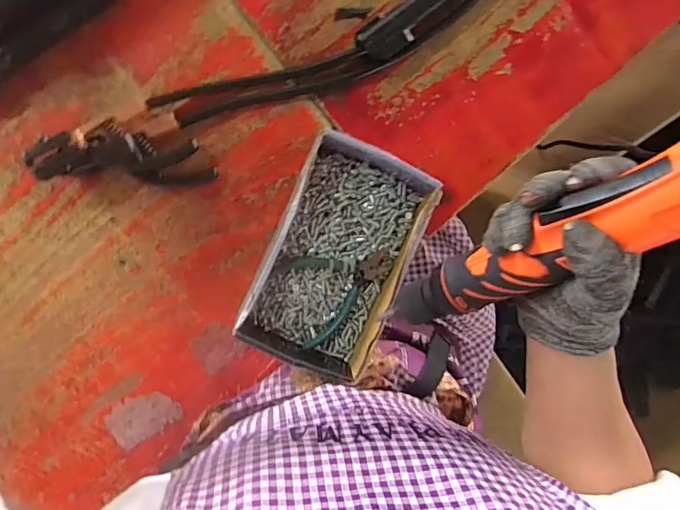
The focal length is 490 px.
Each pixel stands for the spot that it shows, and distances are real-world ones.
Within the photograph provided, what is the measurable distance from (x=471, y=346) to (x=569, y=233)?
15.55 inches

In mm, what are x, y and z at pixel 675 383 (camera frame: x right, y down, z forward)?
(649, 248, 943)

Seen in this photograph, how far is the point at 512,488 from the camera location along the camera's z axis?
0.986 ft

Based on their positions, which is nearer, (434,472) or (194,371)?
(434,472)

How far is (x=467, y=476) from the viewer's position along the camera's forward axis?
0.982 ft

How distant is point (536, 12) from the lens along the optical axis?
48.2 centimetres

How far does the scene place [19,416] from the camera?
1.486ft

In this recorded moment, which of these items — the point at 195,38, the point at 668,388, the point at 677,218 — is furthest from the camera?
the point at 668,388

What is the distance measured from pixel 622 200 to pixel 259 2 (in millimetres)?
360

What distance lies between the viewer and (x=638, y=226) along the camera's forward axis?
245mm

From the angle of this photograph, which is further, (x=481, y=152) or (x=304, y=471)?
(x=481, y=152)

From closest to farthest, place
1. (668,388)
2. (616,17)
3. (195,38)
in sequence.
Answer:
(195,38) → (616,17) → (668,388)

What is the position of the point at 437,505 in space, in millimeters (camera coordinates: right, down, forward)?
(56, 144, 280)

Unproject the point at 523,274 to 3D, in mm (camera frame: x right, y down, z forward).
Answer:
(111, 12, 294)

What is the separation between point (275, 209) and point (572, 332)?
0.924 feet

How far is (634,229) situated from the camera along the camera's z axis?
0.811ft

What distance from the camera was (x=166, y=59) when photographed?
44.3cm

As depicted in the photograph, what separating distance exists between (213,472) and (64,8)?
394mm

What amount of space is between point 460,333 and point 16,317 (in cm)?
47.5

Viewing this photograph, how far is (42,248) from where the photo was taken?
17.39 inches

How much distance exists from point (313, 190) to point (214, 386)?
0.699ft

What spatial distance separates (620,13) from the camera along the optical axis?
490mm

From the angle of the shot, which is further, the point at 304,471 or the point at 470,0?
the point at 470,0
